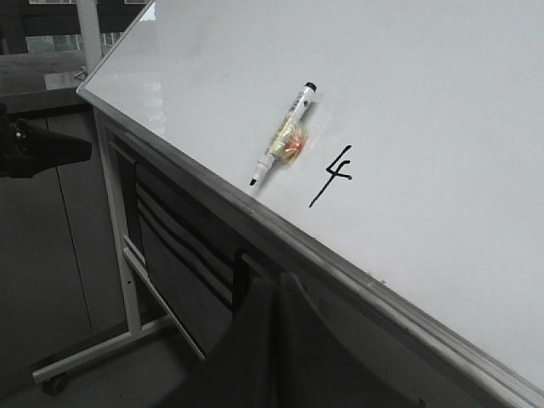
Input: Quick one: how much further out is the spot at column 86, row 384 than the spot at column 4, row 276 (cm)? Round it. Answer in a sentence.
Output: The spot at column 86, row 384 sits deeper in the scene than the spot at column 4, row 276, by 23 cm.
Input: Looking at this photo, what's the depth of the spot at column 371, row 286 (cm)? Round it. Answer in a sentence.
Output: The spot at column 371, row 286 has a depth from the camera of 33 cm.
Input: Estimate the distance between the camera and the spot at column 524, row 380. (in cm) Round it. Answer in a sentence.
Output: The camera is separated from the spot at column 524, row 380 by 25 cm.
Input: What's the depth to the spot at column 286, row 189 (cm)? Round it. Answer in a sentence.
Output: The spot at column 286, row 189 sits 43 cm from the camera.
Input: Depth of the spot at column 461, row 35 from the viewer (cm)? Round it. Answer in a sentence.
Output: From the viewpoint of this photo, the spot at column 461, row 35 is 40 cm away.
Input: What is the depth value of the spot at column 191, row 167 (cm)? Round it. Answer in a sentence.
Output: In this image, the depth of the spot at column 191, row 167 is roughly 54 cm.
